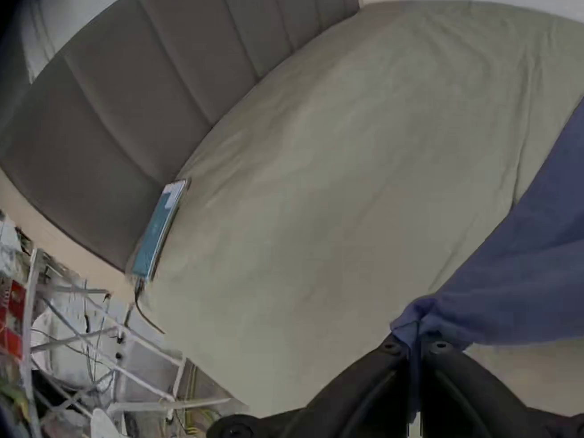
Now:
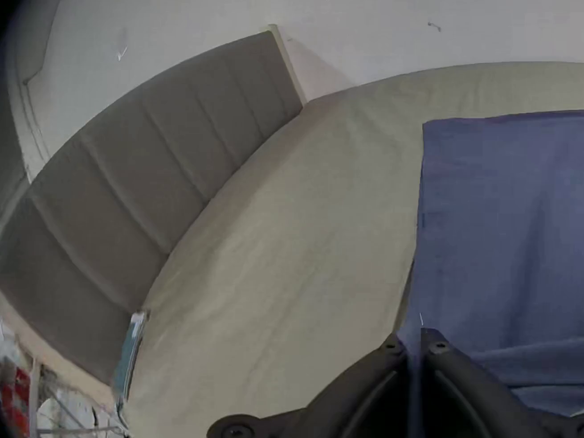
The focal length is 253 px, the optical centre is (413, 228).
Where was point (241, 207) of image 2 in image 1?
[311, 82]
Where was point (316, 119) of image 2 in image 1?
[380, 25]
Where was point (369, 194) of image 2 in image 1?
[466, 90]
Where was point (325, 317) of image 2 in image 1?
[441, 178]
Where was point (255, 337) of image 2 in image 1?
[355, 192]
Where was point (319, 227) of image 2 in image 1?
[419, 106]
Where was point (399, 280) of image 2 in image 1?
[508, 161]
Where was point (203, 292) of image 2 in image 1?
[272, 153]
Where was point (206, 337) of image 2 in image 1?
[280, 195]
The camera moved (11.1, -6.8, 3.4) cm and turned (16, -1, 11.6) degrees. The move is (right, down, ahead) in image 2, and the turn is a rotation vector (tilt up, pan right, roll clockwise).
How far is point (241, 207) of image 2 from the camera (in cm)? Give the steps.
In image 1: (311, 82)
Lens distortion: too large to triangulate
Estimated depth ≈ 41.1 cm
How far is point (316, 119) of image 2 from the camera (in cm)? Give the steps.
In image 1: (380, 25)
Lens distortion: too large to triangulate
Estimated depth ≈ 66.6 cm
